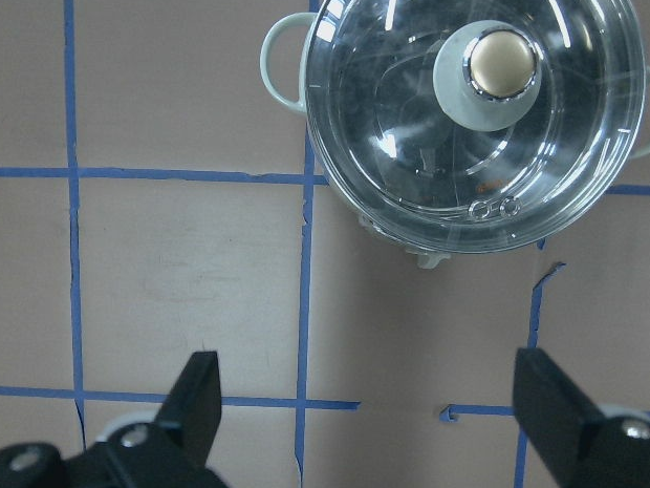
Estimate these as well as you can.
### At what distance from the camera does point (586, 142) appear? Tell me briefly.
The distance between the lens and point (586, 142) is 35.0 cm.

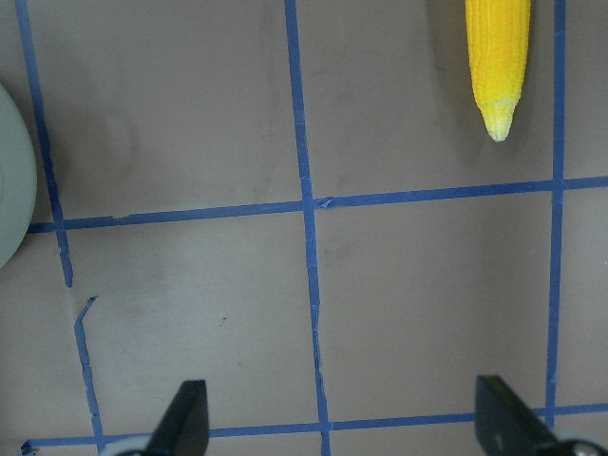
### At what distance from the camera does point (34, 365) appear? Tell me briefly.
The distance between the lens and point (34, 365) is 46.6 cm.

